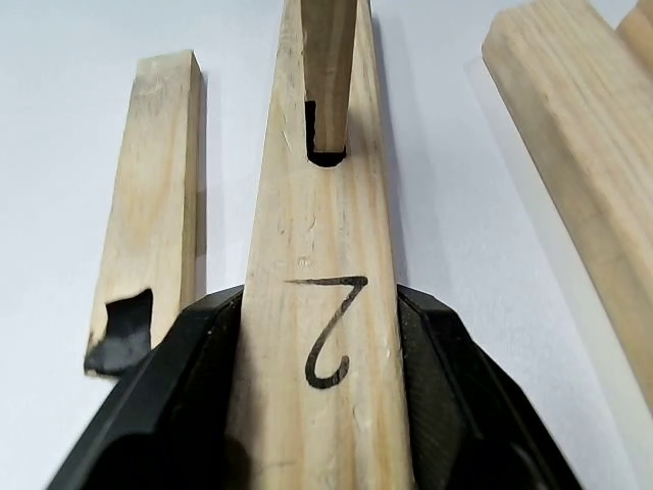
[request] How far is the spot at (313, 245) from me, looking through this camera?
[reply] 8.9 cm.
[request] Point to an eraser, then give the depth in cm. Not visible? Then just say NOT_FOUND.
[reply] NOT_FOUND
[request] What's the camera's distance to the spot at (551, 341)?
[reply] 8.7 cm.
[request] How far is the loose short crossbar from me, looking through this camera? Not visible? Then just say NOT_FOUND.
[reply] 10.5 cm.
